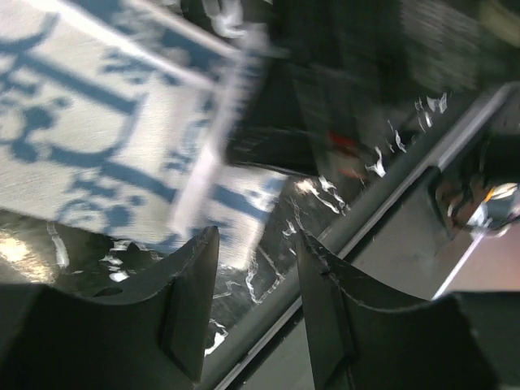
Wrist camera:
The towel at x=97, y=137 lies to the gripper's left.
